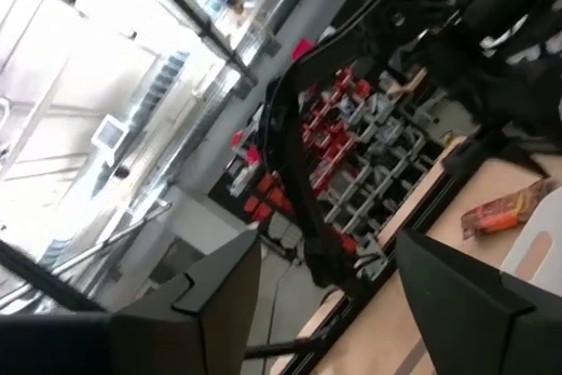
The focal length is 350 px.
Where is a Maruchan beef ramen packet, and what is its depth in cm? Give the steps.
Pixel: (502, 213)
Endpoints: (503, 197), (515, 225)
Size in the image = √((515 - 503)² + (225 - 197)²) = 30 px
Real size ≈ 4.3 cm
Depth = focal length · real size / size in the image = 350 · 4.3 / 30 = 50.2 cm
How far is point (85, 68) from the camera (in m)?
3.19
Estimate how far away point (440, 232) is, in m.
0.61
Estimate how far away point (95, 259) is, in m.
4.38
